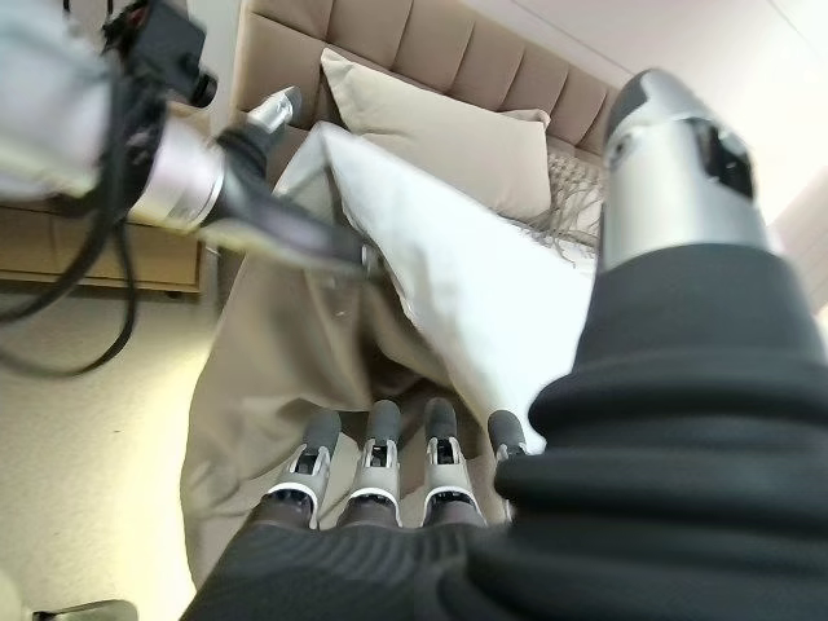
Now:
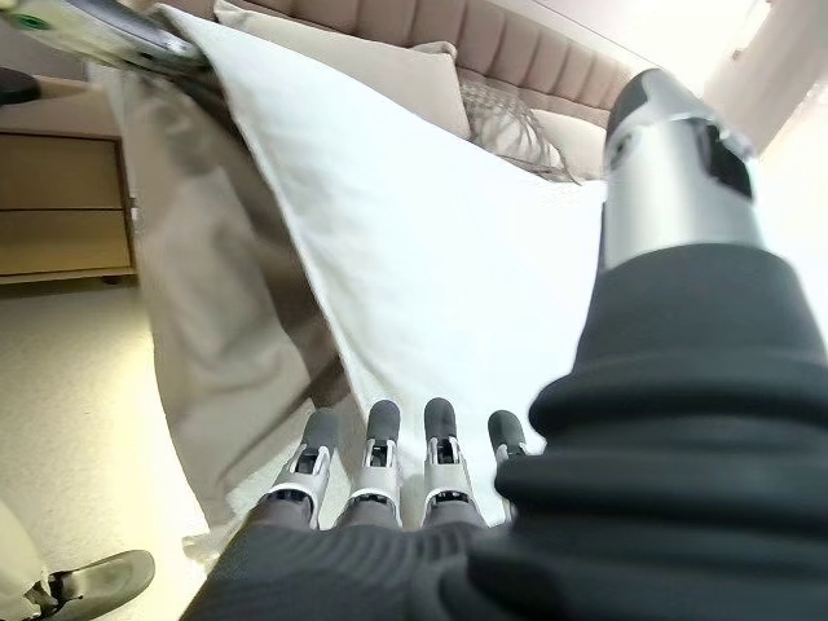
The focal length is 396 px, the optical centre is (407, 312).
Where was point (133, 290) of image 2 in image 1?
[193, 308]
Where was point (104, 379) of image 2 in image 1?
[141, 398]
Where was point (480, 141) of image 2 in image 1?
[560, 216]
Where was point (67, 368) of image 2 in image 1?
[111, 379]
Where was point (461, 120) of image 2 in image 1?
[543, 193]
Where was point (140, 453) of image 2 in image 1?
[154, 487]
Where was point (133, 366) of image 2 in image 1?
[171, 388]
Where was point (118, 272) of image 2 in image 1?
[182, 288]
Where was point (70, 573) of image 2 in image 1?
[54, 616]
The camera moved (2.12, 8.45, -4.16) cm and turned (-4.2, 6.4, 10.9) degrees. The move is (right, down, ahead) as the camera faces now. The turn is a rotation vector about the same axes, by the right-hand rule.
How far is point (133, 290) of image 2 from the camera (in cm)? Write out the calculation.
In image 1: (193, 308)
Lens distortion: small
With the camera's turn undone = (193, 308) rotated by (4.2, -6.4, -10.9) degrees = (133, 326)
Shift in y = 326 − 290 = 36 px
Pixels from centre = 326 − 312 = 14 px
Depth = (focal length × move down − pixels from centre × move ahead) ÷ shift = (396 × 8.45 − 14 × (-4.16)) ÷ 36 = (3346.2 − (-58.24)) ÷ 36 = 3404.44 ÷ 36 = 94.6 cm
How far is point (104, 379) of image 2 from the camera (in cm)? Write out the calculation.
In image 1: (141, 398)
Lens distortion: small
With the camera's turn undone = (141, 398) rotated by (4.2, -6.4, -10.9) degrees = (98, 430)
Shift in y = 430 − 379 = 51 px
Pixels from centre = 430 − 312 = 118 px
Depth = (focal length × move down − pixels from centre × move ahead) ÷ shift = (396 × 8.45 − 118 × (-4.16)) ÷ 51 = (3346.2 − (-490.88)) ÷ 51 = 3837.08 ÷ 51 = 75.2 cm
